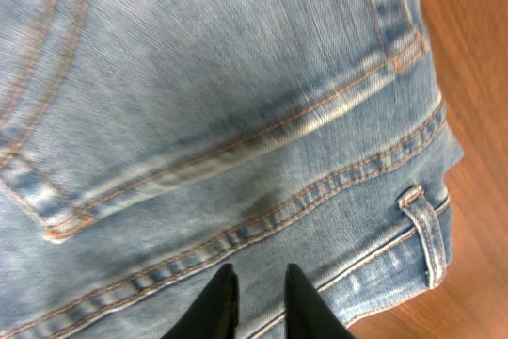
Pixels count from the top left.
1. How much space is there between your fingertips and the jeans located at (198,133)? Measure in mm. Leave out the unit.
75
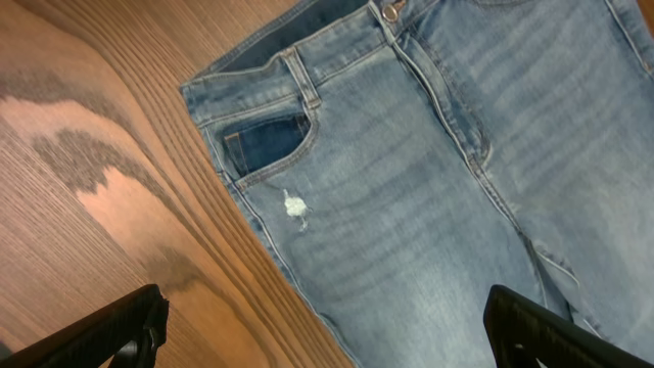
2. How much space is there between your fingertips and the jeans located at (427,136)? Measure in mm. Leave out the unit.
259
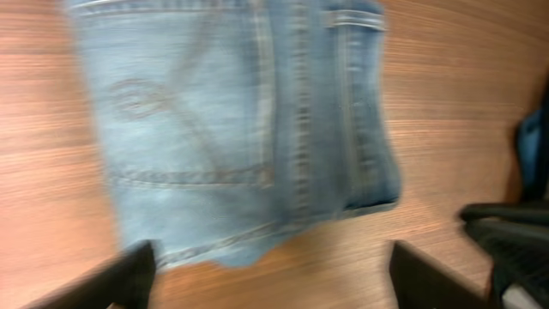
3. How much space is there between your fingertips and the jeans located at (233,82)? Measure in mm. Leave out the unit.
181
